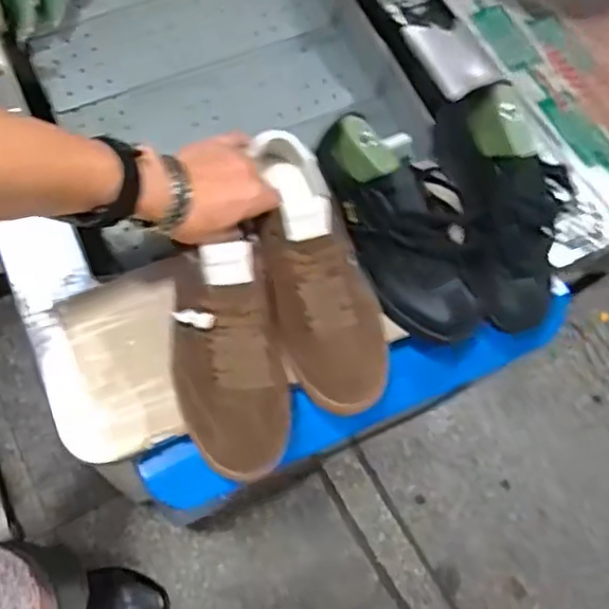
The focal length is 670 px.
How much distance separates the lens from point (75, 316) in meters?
0.617

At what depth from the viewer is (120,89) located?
749 millimetres

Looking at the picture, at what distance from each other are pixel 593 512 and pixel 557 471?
8.9cm

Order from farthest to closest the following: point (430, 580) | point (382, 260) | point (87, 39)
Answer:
point (430, 580)
point (87, 39)
point (382, 260)

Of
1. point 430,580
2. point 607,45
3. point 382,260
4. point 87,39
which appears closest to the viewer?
point 382,260

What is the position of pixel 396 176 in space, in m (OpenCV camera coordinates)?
(0.077, -0.117, 0.607)

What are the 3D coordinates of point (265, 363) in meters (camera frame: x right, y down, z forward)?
(-0.036, 0.045, 0.560)

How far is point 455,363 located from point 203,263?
12.62 inches

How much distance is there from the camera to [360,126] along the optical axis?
24.78 inches

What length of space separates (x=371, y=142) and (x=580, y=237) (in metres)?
0.254

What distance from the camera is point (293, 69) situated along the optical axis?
0.818m

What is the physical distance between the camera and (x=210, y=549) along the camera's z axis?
1.292 m

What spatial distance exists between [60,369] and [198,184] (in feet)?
0.739

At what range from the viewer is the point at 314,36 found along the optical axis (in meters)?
0.833

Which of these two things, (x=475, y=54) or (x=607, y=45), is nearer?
(x=475, y=54)

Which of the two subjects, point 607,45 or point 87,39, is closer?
point 87,39

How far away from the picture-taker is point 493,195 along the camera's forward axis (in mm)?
621

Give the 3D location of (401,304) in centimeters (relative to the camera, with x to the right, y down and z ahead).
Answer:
(8.4, -0.5, 65.1)

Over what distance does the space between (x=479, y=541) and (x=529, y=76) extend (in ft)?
2.892

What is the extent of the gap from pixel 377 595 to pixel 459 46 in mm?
954

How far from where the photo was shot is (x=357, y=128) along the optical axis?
63.0 centimetres

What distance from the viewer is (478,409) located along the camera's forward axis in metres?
1.471

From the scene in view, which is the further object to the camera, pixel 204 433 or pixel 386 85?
pixel 386 85
